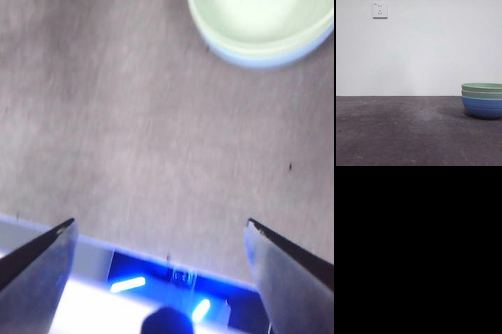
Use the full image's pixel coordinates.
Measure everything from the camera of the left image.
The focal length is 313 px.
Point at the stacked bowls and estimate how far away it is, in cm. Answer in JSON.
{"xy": [268, 28], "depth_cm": 33.0}
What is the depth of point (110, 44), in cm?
41.1
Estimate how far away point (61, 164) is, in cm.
41.4
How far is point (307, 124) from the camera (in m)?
0.318
